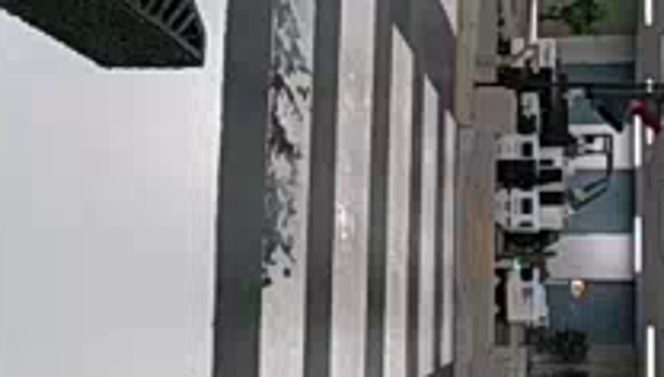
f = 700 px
Not the pixel distance, the real one: how far is pixel (269, 30) from pixel (371, 199)? Round it. Answer: Approximately 5 ft.
If you stretched a string from pixel (614, 212) straight to pixel (301, 30), how long would it be? Round it. Answer: ~34 ft
Estimate the camera's range to pixel (614, 212). Round it. Answer: It's about 39 ft away.
Is pixel (97, 301) at a shallower depth than pixel (301, 30)? Answer: yes
Can you tell how much farther the camera is from pixel (499, 62) than from pixel (221, 218)? Round it. Answer: It's 14 ft farther away.
